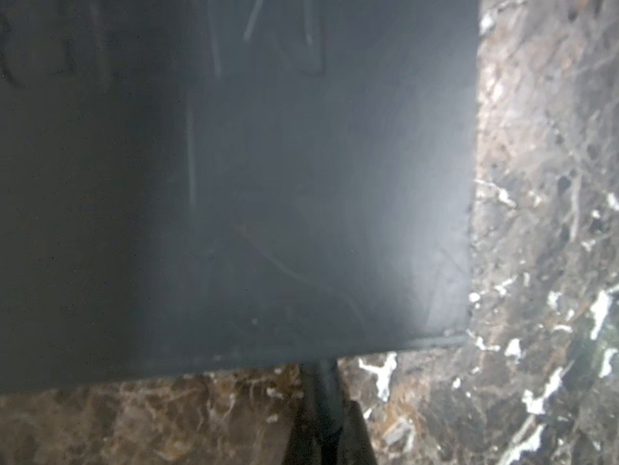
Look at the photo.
The surface at (222, 410) sits 0.098m from the camera.
The straight-line distance between the surface at (35, 397) and the surface at (438, 425) is 0.106m.
From the surface at (222, 410) to the surface at (275, 409) it is 0.014m.
